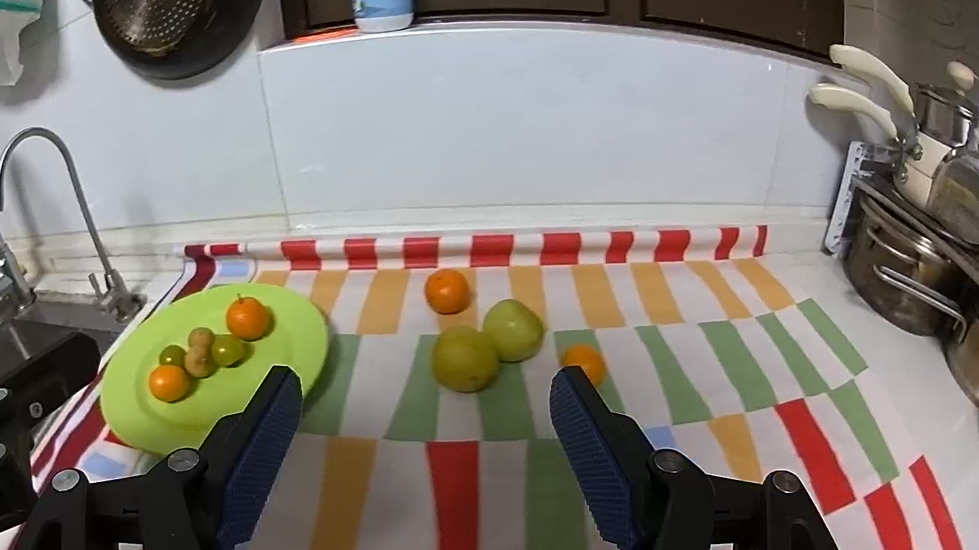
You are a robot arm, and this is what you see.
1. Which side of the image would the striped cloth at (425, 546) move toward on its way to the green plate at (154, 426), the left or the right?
left
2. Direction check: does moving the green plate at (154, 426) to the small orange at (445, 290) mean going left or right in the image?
right
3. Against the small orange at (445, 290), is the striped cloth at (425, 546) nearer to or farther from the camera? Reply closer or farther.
closer
